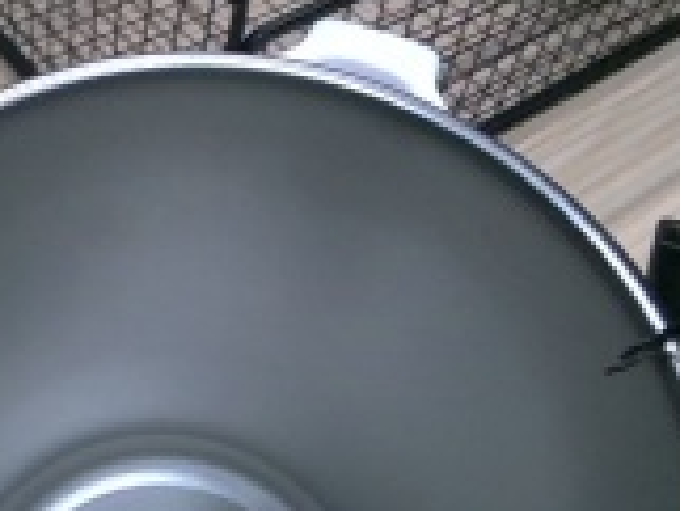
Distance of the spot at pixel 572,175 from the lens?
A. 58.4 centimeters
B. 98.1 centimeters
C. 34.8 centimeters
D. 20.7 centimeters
C
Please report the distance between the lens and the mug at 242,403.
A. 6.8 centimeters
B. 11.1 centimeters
B
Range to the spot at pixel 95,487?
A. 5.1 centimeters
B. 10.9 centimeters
B
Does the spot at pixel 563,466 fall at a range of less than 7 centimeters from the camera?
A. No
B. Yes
A
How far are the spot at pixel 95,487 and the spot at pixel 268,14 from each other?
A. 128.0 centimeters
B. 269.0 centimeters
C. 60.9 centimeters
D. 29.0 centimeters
D
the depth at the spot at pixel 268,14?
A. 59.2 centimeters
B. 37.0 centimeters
B
